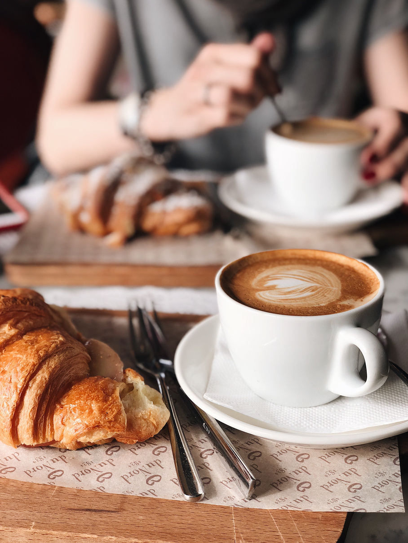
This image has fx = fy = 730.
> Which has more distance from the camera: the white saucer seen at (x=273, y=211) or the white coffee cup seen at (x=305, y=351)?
The white saucer.
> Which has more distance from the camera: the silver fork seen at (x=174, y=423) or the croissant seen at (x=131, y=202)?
The croissant.
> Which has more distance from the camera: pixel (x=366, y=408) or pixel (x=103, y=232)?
Pixel (x=103, y=232).
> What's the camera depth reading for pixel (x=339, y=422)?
16.2 inches.
